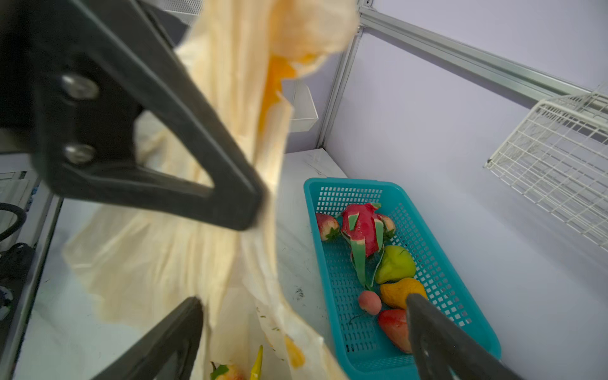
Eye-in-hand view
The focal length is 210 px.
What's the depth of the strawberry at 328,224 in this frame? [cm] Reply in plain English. 47.8 cm or so.
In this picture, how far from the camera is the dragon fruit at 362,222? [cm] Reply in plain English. It's roughly 46.0 cm from the lens.
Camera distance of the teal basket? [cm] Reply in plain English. That's 36.3 cm.
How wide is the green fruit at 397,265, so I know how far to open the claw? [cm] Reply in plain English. Probably around 6.8 cm.
